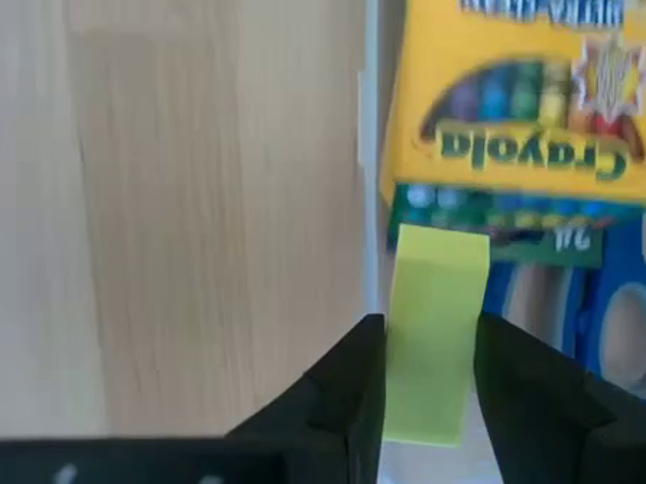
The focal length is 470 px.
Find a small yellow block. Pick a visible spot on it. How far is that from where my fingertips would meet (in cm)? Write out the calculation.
Where the fingertips would meet: at (428, 339), depth ≈ 10.9 cm
Small yellow block: at (432, 347), depth ≈ 10.8 cm
Ahead = object depth − fingertip depth = 10.8 − 10.9 = -0.1 cm
Right of the fingertips ≈ 0.1 cm
Down from the fingertips ≈ 0.2 cm
Total distance = √(ahead² + right² + down²) = √((-0.1)² + 0.1² + 0.2²) = 0.2 cm
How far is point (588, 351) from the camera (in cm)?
16.6
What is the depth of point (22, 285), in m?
0.147
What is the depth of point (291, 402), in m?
0.065
